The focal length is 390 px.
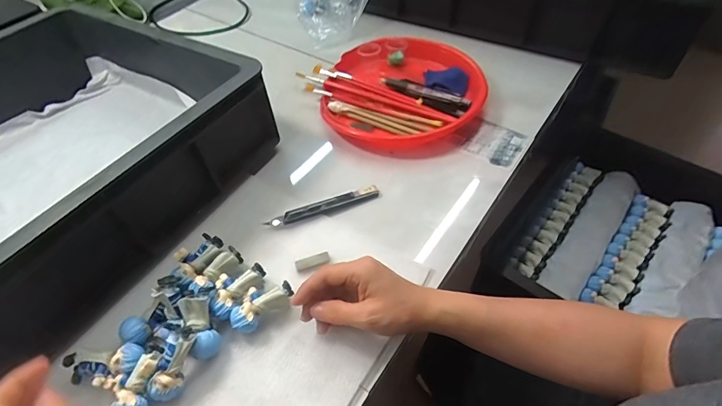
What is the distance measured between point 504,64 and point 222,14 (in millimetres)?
597

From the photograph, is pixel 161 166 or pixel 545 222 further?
pixel 545 222

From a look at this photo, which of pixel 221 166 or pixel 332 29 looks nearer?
pixel 221 166

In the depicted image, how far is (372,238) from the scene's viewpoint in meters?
0.45

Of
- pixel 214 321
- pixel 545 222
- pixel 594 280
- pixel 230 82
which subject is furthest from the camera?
pixel 545 222

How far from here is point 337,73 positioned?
63.0 centimetres

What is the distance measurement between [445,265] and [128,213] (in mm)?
328

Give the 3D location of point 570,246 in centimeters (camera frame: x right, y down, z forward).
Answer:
(36.4, 7.5, 67.9)

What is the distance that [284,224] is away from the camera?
453mm

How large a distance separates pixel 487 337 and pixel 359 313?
0.12m

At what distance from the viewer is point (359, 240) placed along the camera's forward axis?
1.455 ft

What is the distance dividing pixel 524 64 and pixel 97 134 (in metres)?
0.71

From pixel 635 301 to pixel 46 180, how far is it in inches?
34.45

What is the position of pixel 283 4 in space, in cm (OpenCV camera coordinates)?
(-16.2, -41.7, 82.0)

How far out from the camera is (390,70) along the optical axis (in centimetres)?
66.0

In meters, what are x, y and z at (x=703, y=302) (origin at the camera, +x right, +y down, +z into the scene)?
(0.498, 0.145, 0.568)

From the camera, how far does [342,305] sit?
1.127 feet

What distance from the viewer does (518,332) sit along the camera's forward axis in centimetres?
34.7

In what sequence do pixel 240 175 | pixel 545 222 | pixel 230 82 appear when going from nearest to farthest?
pixel 230 82 < pixel 240 175 < pixel 545 222

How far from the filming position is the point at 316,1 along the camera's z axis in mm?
784

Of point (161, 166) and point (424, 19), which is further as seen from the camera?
point (424, 19)

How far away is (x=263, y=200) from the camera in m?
0.49

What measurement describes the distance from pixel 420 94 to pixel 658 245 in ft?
1.61
